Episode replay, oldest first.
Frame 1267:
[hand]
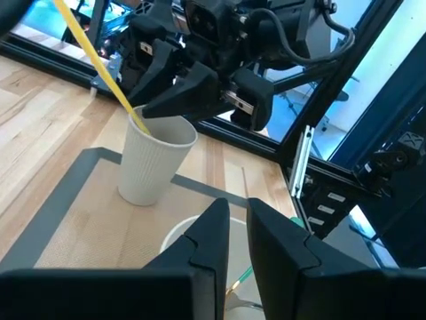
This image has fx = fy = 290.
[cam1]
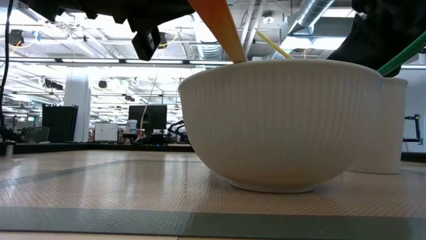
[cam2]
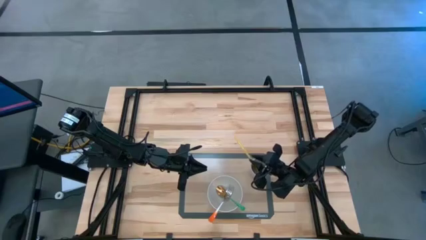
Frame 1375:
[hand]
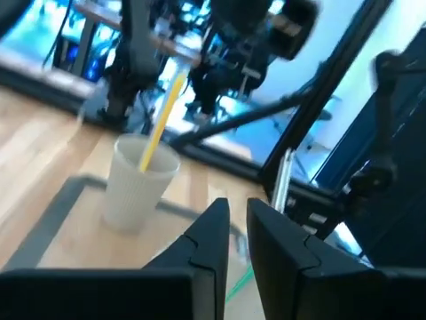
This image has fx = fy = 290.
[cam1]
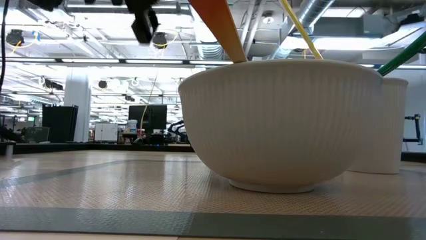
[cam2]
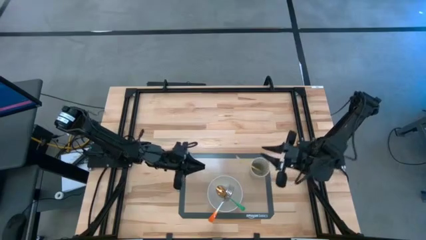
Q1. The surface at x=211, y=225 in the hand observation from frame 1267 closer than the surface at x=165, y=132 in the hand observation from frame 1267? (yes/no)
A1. Yes.

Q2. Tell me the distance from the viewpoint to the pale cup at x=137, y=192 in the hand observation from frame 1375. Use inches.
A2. 13.9

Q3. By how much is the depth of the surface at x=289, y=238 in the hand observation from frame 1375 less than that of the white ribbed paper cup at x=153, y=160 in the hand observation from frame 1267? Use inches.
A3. 10.4

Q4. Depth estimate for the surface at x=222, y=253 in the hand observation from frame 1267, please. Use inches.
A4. 2.7

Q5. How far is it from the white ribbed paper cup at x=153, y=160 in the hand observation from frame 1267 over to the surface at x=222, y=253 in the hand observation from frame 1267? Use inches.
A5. 10.9

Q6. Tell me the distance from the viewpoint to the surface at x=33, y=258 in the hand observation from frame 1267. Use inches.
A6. 10.6

